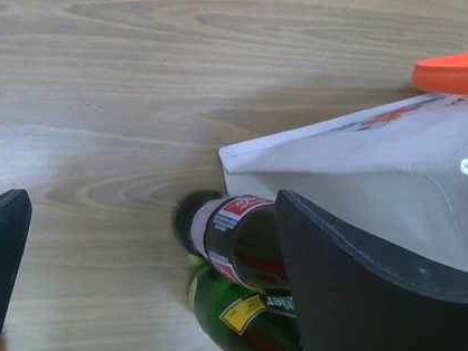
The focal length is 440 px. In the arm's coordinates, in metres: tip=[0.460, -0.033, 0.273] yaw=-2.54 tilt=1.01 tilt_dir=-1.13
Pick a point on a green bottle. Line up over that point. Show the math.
Green bottle: at (235, 315)
Where the gripper would land: (93, 196)
Offset right in the image ≈ 0.089 m
Offset up in the image ≈ -0.082 m
Image right, in the arm's axes = (cos(yaw), sin(yaw)) = (cos(-2.54), sin(-2.54)) = (-0.824, -0.566)
Image up, in the arm's axes = (-sin(yaw), cos(yaw)) = (0.566, -0.824)
Move = offset right × image right + offset up × image up = 0.089 × (-0.824, -0.566) + (-0.082) × (0.566, -0.824) = (-0.120, 0.017) m
New position = tip + move = (0.460, -0.033) + (-0.120, 0.017) = (0.340, -0.016) m
Length of the move = √((-0.120)² + 0.017²) = 0.121 m
Lined up before moving (within 0.02 m)? 0.121 ≥ 0.02, so no
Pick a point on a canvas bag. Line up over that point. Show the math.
Canvas bag: at (409, 170)
Where the gripper would land: (93, 196)
Offset right in the image ≈ 0.131 m
Offset up in the image ≈ 0.012 m
Image right, in the arm's axes = (cos(yaw), sin(yaw)) = (cos(-2.54), sin(-2.54)) = (-0.824, -0.566)
Image up, in the arm's axes = (-sin(yaw), cos(yaw)) = (0.566, -0.824)
Move = offset right × image right + offset up × image up = 0.131 × (-0.824, -0.566) + 0.012 × (0.566, -0.824) = (-0.101, -0.084) m
New position = tip + move = (0.460, -0.033) + (-0.101, -0.084) = (0.359, -0.117) m
Length of the move = √((-0.101)² + (-0.084)²) = 0.131 m
Lined up before moving (within 0.02 m)? 0.131 ≥ 0.02, so no
